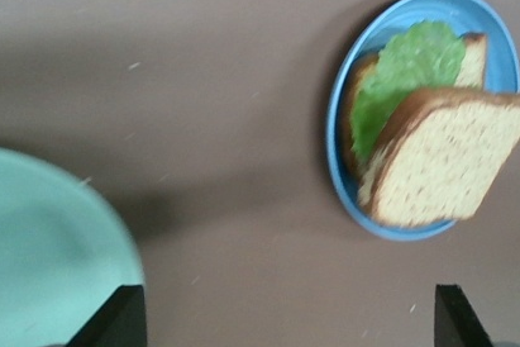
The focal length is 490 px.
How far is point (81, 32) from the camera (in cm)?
26.9
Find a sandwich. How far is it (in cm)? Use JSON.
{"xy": [444, 158], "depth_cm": 34.7}
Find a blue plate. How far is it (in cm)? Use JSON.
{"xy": [437, 0], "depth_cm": 38.3}
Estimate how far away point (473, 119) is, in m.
0.346
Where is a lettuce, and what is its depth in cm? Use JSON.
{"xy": [405, 70], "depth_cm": 35.3}
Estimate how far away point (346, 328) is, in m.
0.417
